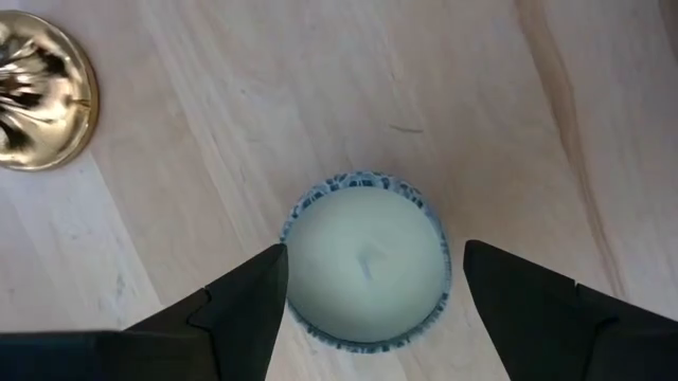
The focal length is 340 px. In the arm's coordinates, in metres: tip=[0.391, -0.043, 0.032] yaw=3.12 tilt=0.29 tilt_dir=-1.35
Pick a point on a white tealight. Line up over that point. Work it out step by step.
White tealight: pixel (366, 287)
Spot straight below the gripper: (373, 248)
Gap right in the image ≈ -0.002 m
Gap up in the image ≈ -0.014 m
Image right, in the arm's axes = (cos(yaw), sin(yaw)) = (cos(3.12), sin(3.12)) = (-1.000, 0.022)
Image up, in the arm's axes = (-sin(yaw), cos(yaw)) = (-0.022, -1.000)
Move = gap right × image right + gap up × image up = -0.002 × (-1.000, 0.022) + (-0.014) × (-0.022, -1.000) = (0.002, 0.014) m
New position = tip + move = (0.391, -0.043) + (0.002, 0.014) = (0.393, -0.029) m
Length of the move = √(0.002² + 0.014²) = 0.014 m
Lined up before moving (within 0.02 m)? 0.014 < 0.02, so yes
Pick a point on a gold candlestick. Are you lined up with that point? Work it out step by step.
Gold candlestick: pixel (48, 83)
Spot straight below the gripper: (373, 248)
Gap right in the image ≈ -0.133 m
Gap up in the image ≈ 0.063 m
Image right, in the arm's axes = (cos(yaw), sin(yaw)) = (cos(3.12), sin(3.12)) = (-1.000, 0.022)
Image up, in the arm's axes = (-sin(yaw), cos(yaw)) = (-0.022, -1.000)
Move = gap right × image right + gap up × image up = -0.133 × (-1.000, 0.022) + 0.063 × (-0.022, -1.000) = (0.132, -0.066) m
New position = tip + move = (0.391, -0.043) + (0.132, -0.066) = (0.523, -0.109) m
Length of the move = √(0.132² + (-0.066)²) = 0.148 m
Lined up (within 0.02 m)? 0.148 ≥ 0.02, so no
